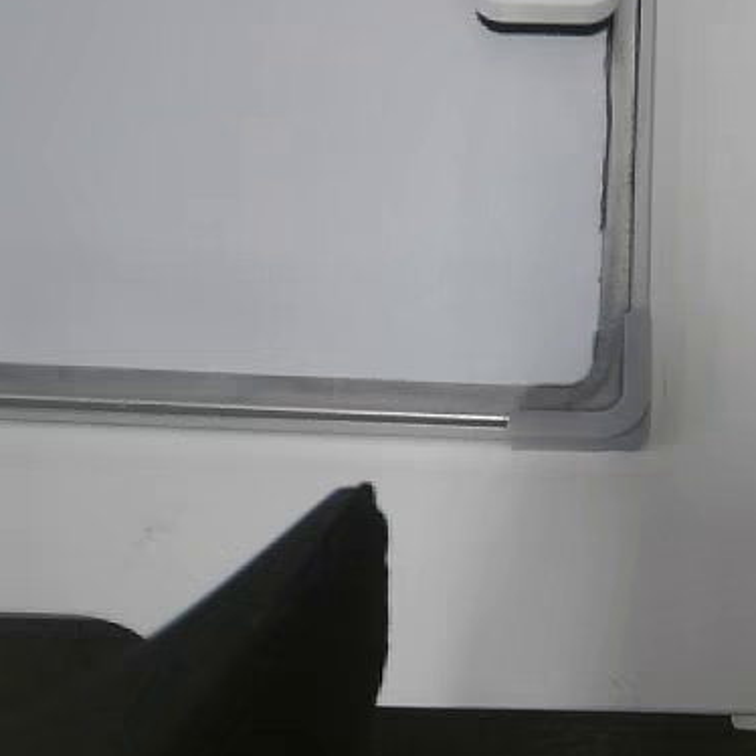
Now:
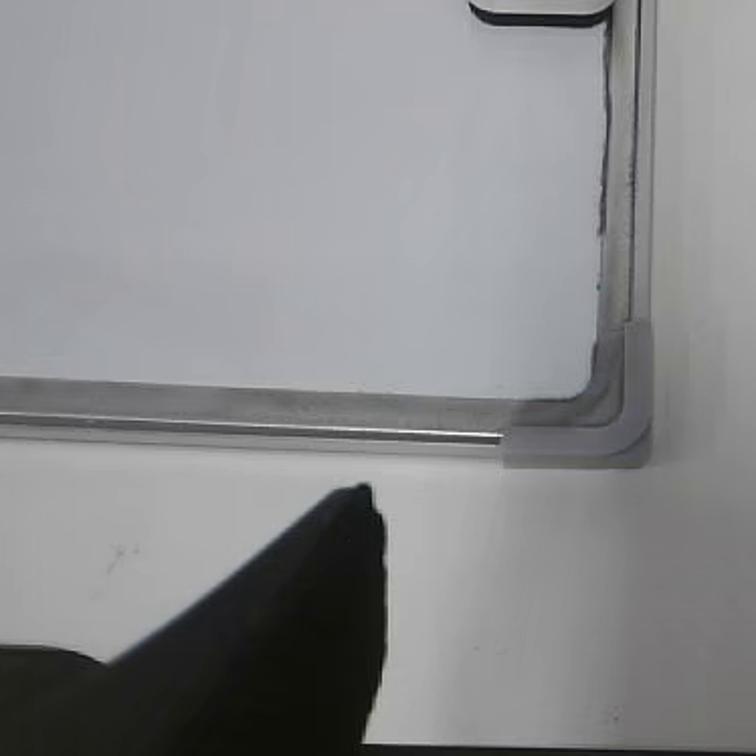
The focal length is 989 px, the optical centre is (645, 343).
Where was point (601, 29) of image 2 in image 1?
[602, 37]
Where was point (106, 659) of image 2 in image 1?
[138, 632]
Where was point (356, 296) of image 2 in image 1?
[371, 288]
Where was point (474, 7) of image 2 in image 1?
[480, 16]
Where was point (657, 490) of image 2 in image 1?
[656, 470]
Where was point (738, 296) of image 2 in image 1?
[732, 288]
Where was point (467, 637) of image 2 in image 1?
[478, 608]
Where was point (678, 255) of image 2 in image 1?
[675, 250]
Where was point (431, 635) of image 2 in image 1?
[443, 606]
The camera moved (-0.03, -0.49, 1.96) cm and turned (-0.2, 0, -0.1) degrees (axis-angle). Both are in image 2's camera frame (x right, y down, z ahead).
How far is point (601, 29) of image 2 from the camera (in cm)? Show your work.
Same point in image 1: (602, 37)
Lens distortion: small
Corrected for the turn = (602, 37) rotated by (0.2, 0, 0.1) degrees = (602, 33)
Shift in y = 33 − 29 = 4 px, too small to triangulate
Estimated depth ≈ 37.3 cm
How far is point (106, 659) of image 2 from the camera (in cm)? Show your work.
Same point in image 1: (138, 632)
Lens distortion: small
Corrected for the turn = (138, 632) rotated by (0.2, 0, 0.1) degrees = (138, 627)
Shift in x = 138 − 106 = 32 px
Pixels from centre = 138 − 645 = -507 px
Depth = (focal length × move right − pixels from centre × move ahead) / shift = (989 × (-0.03) − (-507) × 1.96) / 32 = (-29.67 − (-993.72)) / 32 = 964.05 / 32 = 30.1 cm
